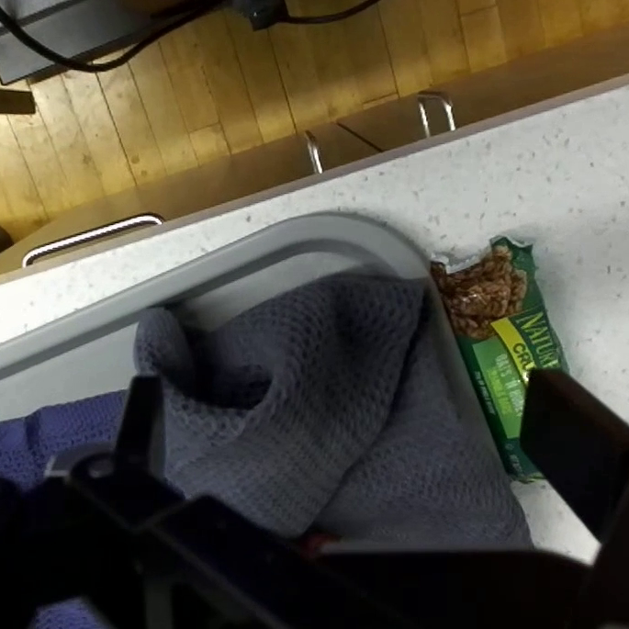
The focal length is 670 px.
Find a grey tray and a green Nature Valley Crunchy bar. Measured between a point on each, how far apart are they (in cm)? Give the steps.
Grey tray: pixel (62, 364), depth ≈ 34.9 cm
Green Nature Valley Crunchy bar: pixel (508, 341), depth ≈ 30.7 cm
Gap across the image ≈ 21.4 cm
Depth gap = 34.9 − 30.7 = 4.2 cm
Straight-line distance = √(gap across the image² + depth gap²) = √(21.4² + 4.2²) = 21.8 cm
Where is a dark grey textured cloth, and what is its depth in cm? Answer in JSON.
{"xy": [320, 437], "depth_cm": 26.8}
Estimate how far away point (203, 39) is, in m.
1.10
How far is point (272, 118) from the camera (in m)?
1.13
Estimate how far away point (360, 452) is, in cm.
28.7
